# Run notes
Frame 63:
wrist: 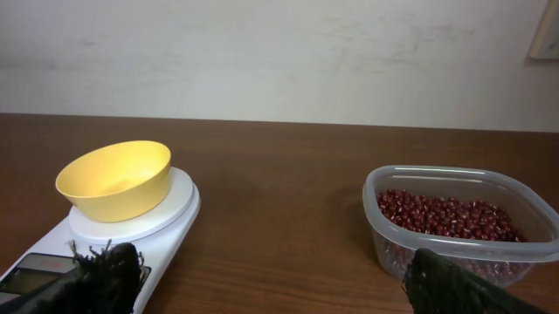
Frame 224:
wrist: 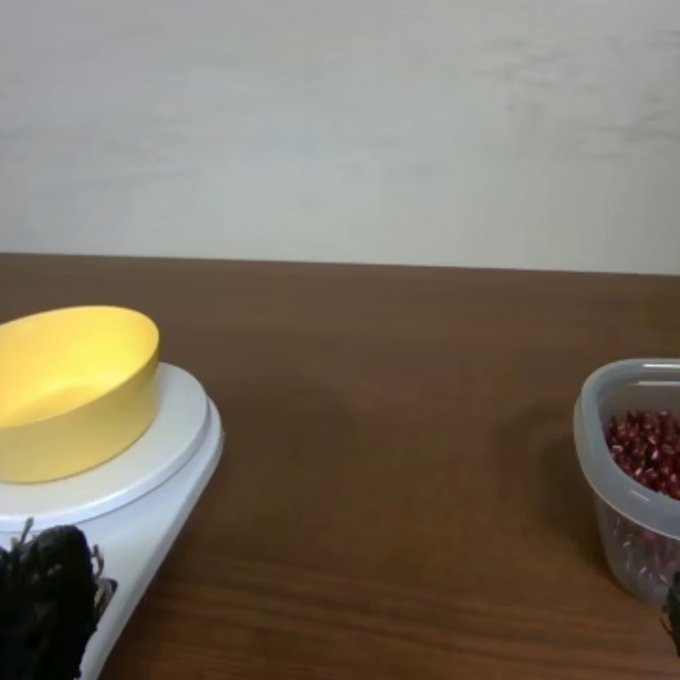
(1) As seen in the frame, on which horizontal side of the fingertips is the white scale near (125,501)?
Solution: Left.
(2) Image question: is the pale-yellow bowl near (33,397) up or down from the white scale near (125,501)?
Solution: Up.
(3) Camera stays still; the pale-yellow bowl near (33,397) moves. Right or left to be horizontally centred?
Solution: Right.
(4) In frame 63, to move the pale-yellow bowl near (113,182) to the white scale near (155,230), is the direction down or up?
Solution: Down.
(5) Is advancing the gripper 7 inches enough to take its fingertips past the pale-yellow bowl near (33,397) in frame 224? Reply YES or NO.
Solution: NO.
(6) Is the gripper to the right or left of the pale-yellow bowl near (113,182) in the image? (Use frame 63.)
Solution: Right.
